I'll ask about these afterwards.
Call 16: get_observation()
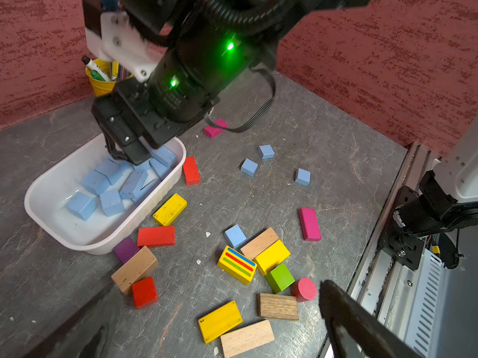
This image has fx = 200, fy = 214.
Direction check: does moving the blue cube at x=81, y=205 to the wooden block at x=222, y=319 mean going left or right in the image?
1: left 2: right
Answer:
2
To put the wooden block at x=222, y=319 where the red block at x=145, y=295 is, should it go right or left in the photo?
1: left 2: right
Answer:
1
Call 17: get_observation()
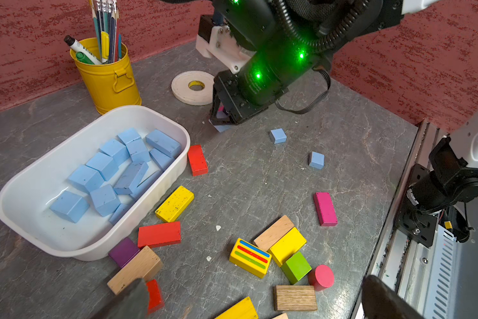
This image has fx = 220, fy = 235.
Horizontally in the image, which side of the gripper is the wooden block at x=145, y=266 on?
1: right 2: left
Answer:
2
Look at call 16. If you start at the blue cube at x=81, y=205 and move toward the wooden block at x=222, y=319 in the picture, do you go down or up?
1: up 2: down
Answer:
2
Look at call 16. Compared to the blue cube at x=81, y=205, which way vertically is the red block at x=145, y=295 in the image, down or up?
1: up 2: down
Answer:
2
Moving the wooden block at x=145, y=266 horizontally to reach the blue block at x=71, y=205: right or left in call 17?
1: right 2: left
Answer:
2
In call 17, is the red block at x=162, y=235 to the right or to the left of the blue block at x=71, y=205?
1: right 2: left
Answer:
1
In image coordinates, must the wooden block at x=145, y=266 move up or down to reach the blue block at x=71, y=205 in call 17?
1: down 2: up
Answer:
2
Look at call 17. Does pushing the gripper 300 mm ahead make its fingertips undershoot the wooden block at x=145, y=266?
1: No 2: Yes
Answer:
1
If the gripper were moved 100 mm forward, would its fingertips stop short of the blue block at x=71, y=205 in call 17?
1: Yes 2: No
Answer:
1
